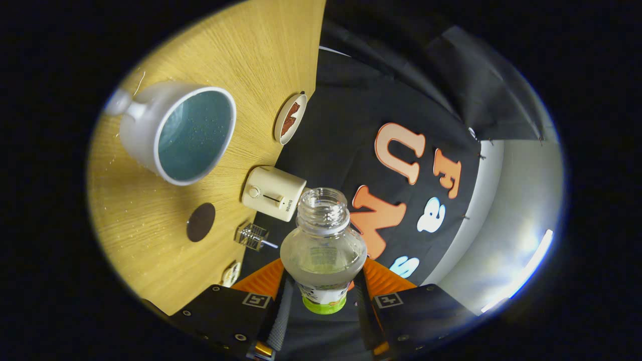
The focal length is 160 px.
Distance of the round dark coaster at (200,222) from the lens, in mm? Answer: 243
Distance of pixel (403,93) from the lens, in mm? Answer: 746
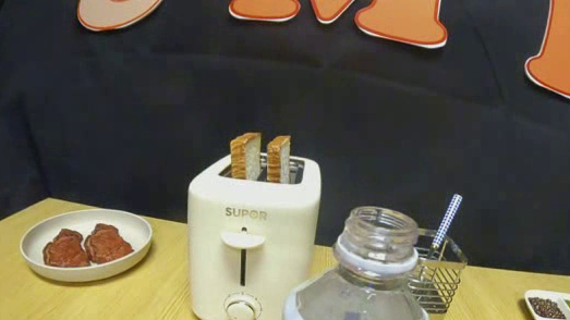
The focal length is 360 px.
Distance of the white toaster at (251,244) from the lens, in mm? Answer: 268
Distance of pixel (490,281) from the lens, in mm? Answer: 446
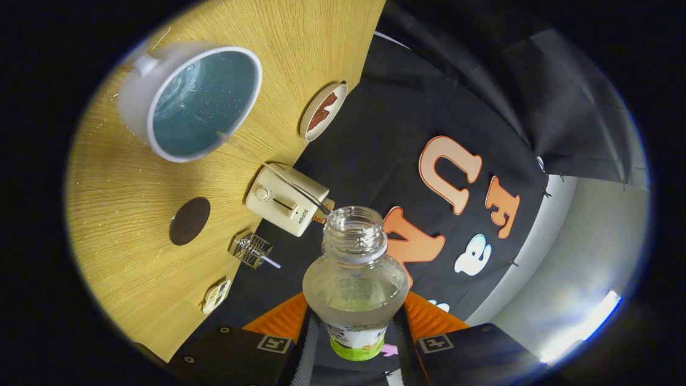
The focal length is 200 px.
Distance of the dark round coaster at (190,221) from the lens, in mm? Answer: 240
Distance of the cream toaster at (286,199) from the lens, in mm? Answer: 385
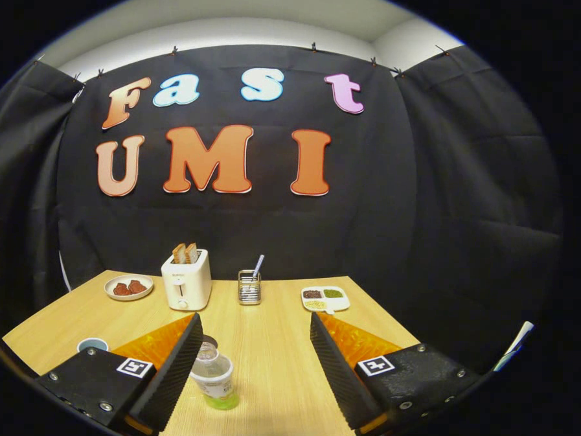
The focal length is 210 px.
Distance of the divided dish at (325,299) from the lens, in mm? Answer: 602
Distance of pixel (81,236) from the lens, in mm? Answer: 649
